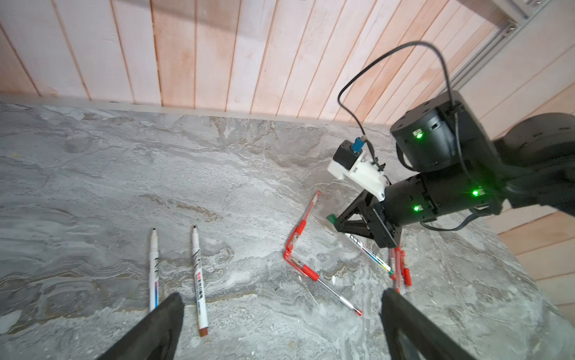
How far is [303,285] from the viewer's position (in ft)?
1.038

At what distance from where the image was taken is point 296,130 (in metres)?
0.531

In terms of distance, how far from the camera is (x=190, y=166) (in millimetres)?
362

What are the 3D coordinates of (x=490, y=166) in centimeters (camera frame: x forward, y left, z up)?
(20.5, -21.3, 1.8)

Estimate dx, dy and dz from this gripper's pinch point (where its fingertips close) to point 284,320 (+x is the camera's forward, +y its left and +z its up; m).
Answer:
(0.187, -0.005, -0.125)

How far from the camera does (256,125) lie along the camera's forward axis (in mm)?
485

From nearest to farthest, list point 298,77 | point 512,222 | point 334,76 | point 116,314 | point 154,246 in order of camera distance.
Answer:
point 116,314 < point 154,246 < point 298,77 < point 334,76 < point 512,222

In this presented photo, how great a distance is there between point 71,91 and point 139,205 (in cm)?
26.5

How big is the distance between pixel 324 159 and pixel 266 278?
0.306 m

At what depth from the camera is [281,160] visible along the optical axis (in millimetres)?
450

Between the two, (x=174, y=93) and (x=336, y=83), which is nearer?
(x=174, y=93)

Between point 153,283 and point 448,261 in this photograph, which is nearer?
point 153,283

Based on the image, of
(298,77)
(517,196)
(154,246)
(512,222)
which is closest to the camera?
(517,196)

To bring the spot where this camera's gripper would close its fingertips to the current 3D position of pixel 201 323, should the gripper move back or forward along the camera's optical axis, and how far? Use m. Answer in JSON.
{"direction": "forward", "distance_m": 0.146}

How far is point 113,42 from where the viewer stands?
33.7cm

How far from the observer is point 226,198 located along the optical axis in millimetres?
352

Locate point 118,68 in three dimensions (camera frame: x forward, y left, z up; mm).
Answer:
(366, 296, 199)

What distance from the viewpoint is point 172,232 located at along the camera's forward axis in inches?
11.51

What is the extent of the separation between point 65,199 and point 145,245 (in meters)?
0.120

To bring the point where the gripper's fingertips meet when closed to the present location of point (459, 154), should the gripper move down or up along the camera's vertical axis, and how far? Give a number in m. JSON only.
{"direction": "up", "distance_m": 0.081}

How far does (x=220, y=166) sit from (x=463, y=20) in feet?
2.426

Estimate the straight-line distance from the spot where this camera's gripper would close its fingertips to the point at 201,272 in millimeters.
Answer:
222

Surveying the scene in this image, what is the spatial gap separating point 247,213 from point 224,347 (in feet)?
0.570

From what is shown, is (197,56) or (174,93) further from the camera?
(174,93)

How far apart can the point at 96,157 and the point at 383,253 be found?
53.0cm

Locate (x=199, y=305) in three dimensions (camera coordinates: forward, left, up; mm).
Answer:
(249, 102, -138)

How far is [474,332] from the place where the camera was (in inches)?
15.06
